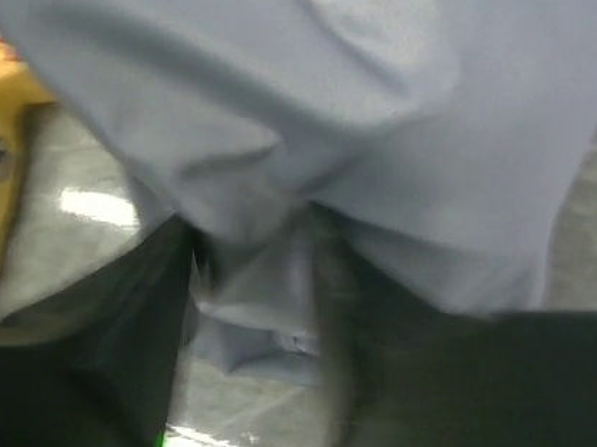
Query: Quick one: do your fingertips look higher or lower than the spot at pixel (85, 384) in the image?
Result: higher
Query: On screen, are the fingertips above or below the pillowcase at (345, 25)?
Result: below
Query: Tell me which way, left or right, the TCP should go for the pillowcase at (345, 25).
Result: right
